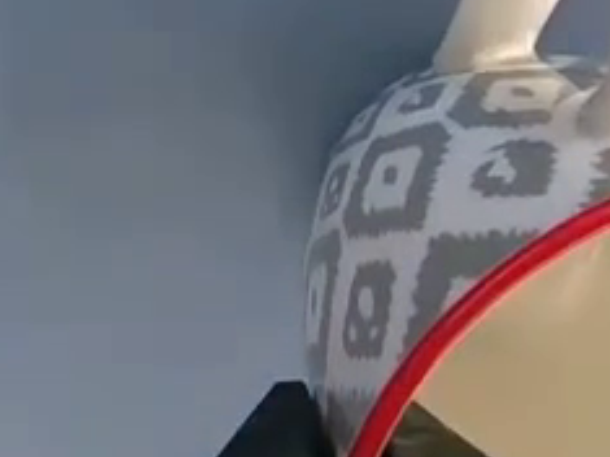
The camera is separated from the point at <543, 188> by 8.9 centimeters.
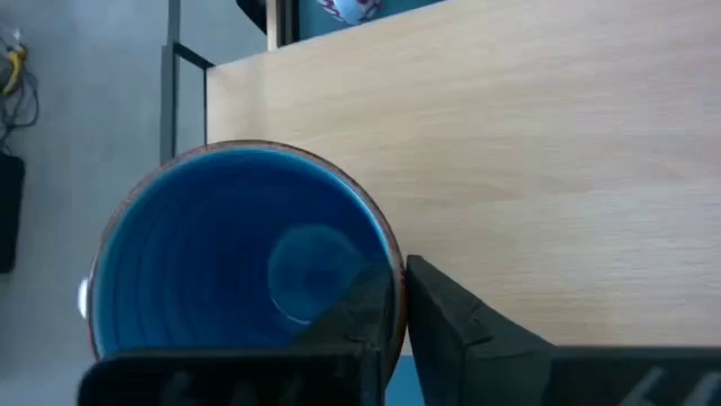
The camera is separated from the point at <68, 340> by 166.5 centimeters.
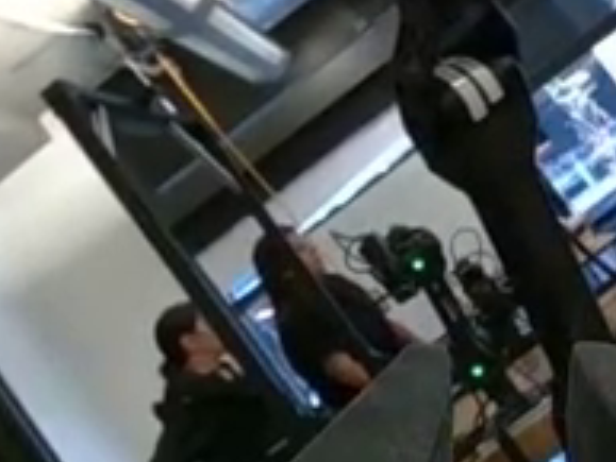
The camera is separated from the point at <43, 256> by 389.4 centimeters.
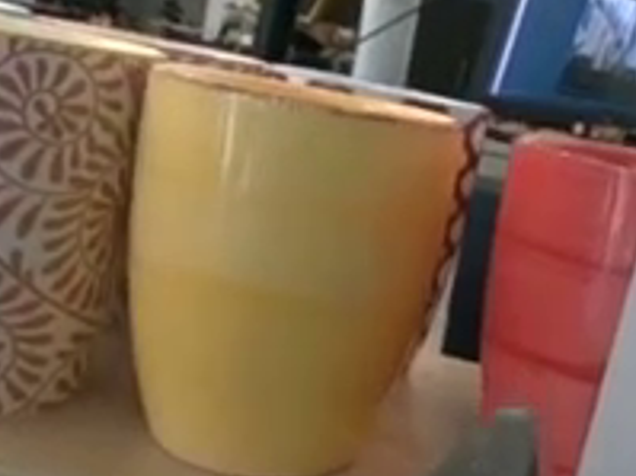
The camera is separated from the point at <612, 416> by 23.0 centimeters.
